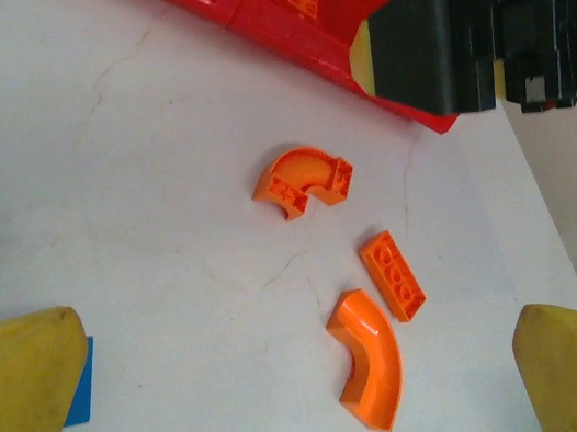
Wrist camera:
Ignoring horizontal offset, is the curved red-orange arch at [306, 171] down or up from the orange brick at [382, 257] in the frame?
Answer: up
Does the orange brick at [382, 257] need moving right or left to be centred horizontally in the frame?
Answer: left
